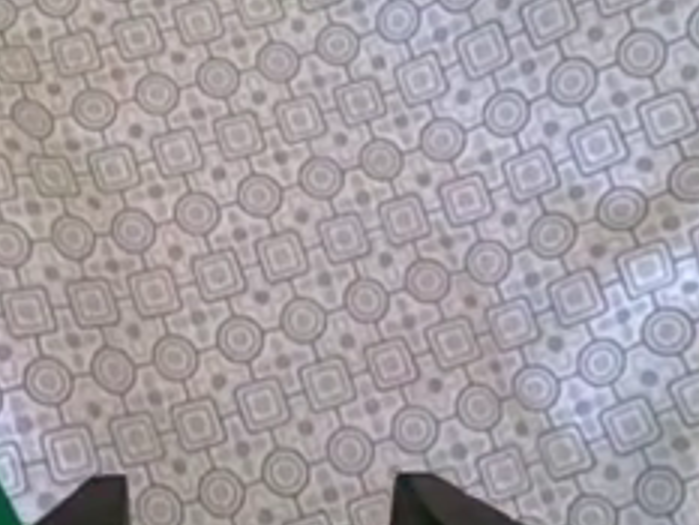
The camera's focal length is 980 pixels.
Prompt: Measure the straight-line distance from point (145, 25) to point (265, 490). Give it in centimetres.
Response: 8.2 centimetres.

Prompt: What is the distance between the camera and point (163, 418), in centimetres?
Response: 14.8 centimetres.

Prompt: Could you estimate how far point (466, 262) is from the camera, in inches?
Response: 6.6 inches.

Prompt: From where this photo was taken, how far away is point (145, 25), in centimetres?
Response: 16.9 centimetres.

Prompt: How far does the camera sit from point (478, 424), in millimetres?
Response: 160 millimetres.

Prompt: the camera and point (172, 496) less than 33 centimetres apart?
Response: Yes.

